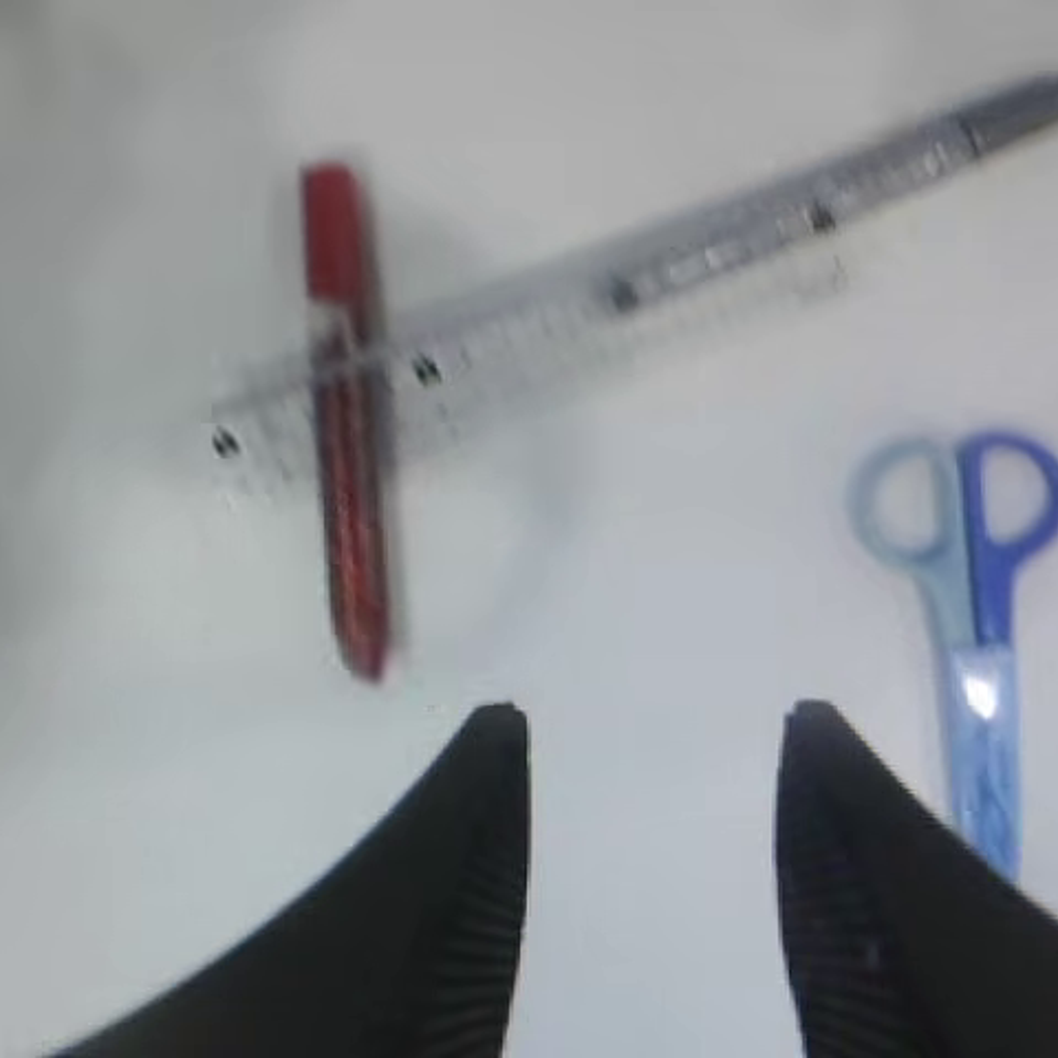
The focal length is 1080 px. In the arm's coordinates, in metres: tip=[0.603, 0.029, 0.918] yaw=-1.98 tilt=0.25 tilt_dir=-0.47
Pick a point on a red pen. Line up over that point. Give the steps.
Red pen: at (349, 397)
Going straight down, the gripper lands at: (638, 549)
Offset right in the picture: about -0.071 m
Offset up in the picture: about 0.038 m
Picture right, in the arm's axes = (cos(yaw), sin(yaw)) = (cos(-1.98), sin(-1.98)) = (-0.398, -0.917)
Picture up, in the arm's axes = (-sin(yaw), cos(yaw)) = (0.917, -0.398)
Move = offset right * picture right + offset up * picture up = -0.071 * (-0.398, -0.917) + 0.038 * (0.917, -0.398) = (0.063, 0.050) m
New position = tip + move = (0.603, 0.029) + (0.063, 0.050) = (0.666, 0.079) m
Distance to move = sqrt(0.063^2 + 0.050^2) = 0.080 m
Lined up already (within 0.02 m)? 0.080 >= 0.02, so no
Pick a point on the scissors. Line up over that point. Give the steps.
Scissors: at (966, 571)
Going straight down, the gripper lands at: (638, 549)
Offset right in the picture: about 0.082 m
Offset up in the picture: about -0.005 m
Picture right, in the arm's axes = (cos(yaw), sin(yaw)) = (cos(-1.98), sin(-1.98)) = (-0.398, -0.917)
Picture up, in the arm's axes = (-sin(yaw), cos(yaw)) = (0.917, -0.398)
Move = offset right * picture right + offset up * picture up = 0.082 * (-0.398, -0.917) + (-0.005) * (0.917, -0.398) = (-0.037, -0.073) m
New position = tip + move = (0.603, 0.029) + (-0.037, -0.073) = (0.566, -0.044) m
Distance to move = sqrt((-0.037)^2 + (-0.073)^2) = 0.082 m
Lined up already (within 0.02 m)? 0.082 >= 0.02, so no
